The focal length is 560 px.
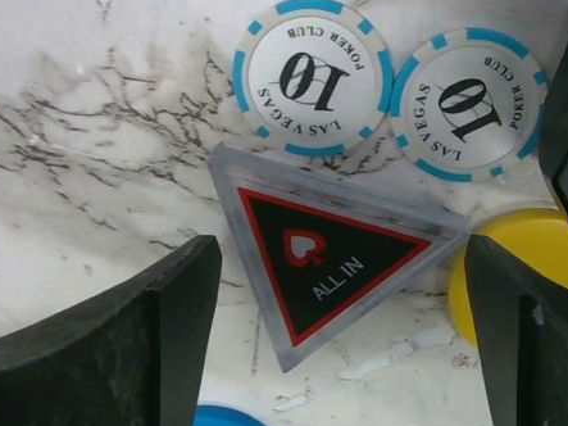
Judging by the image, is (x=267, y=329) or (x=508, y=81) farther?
(x=267, y=329)

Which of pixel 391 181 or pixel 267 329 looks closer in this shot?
pixel 391 181

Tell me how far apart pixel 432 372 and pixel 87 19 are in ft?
0.469

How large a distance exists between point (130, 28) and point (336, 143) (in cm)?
5.9

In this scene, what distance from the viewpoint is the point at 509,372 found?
10.4 cm

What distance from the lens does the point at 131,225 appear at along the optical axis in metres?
0.169

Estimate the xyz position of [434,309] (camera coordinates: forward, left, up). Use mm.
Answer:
(167, -46, -29)

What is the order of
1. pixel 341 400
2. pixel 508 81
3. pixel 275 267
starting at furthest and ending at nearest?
pixel 341 400
pixel 275 267
pixel 508 81

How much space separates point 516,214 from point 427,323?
4.5 cm

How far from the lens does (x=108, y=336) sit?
91 millimetres

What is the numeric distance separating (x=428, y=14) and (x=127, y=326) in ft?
0.313

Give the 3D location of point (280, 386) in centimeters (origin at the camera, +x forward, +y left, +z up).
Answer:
(19.0, 0.1, -5.7)

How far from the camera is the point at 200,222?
16.5 centimetres

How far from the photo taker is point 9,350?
8.4 cm

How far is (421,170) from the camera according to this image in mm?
147

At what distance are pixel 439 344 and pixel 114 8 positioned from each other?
132 millimetres

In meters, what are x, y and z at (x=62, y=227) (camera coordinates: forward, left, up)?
(0.172, 0.063, -0.004)

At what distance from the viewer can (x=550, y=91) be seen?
0.121 m

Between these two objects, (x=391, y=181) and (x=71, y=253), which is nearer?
(x=391, y=181)

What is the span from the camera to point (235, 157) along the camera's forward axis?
0.154m

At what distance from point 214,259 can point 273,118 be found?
0.130ft

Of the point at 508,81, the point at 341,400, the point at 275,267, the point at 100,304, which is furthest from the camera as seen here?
the point at 341,400

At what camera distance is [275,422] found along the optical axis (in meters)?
0.197
